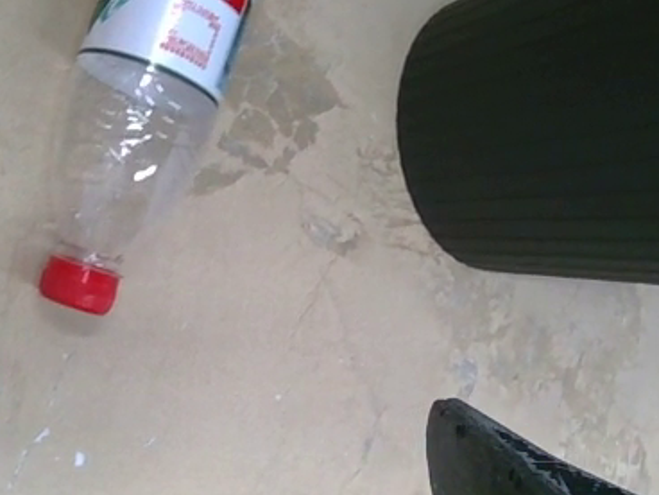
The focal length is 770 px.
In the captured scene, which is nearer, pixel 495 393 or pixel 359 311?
pixel 359 311

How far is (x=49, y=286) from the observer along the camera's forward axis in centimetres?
30.8

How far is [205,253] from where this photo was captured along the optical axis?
389 millimetres

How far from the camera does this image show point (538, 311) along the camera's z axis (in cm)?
59.1

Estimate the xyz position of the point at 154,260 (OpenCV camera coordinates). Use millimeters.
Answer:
(-86, 7, 369)

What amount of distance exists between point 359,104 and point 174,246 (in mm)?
155

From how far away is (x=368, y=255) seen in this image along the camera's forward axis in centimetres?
46.9

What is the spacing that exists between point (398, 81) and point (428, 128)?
0.138ft

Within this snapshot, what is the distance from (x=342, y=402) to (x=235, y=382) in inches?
3.13

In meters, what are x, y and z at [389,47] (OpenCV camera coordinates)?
(0.035, -0.122, 0.488)

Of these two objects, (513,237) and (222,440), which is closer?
(222,440)

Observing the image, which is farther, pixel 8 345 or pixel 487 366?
pixel 487 366

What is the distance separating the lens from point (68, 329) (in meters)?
0.337

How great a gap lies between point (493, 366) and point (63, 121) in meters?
0.352

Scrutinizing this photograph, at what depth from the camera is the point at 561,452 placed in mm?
611

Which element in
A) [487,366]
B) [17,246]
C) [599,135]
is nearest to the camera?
[17,246]

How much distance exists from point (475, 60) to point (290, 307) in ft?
0.566

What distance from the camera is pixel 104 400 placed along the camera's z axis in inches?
13.70

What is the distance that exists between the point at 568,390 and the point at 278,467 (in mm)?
292

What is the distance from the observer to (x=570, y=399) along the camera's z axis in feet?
2.034

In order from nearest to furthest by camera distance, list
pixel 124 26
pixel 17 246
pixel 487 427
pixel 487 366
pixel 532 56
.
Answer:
pixel 487 427 < pixel 124 26 < pixel 17 246 < pixel 532 56 < pixel 487 366

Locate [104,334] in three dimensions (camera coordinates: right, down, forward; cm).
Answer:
(-10.5, 4.0, 34.9)

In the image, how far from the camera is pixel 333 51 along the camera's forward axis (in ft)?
1.494
